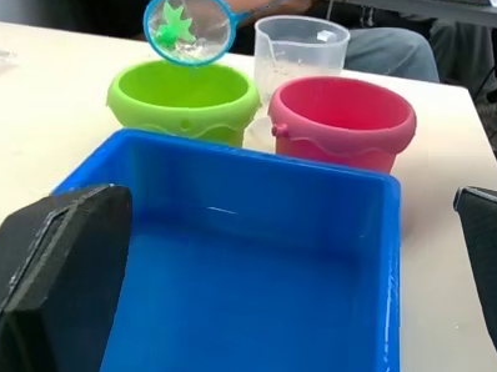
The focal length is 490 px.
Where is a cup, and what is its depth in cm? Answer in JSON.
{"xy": [197, 93], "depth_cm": 41.5}
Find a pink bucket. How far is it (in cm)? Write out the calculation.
Location: (372, 134)
Edges: (270, 109), (413, 133)
Apparent size = √((413 - 270)² + (133 - 109)²) = 145 px
True size ≈ 10.5 cm
Distance from the camera = focal length · true size / apparent size = 490 · 10.5 / 145 = 35.5 cm
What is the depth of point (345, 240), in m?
0.33
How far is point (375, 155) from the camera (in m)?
0.34
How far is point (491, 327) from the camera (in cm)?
8.8
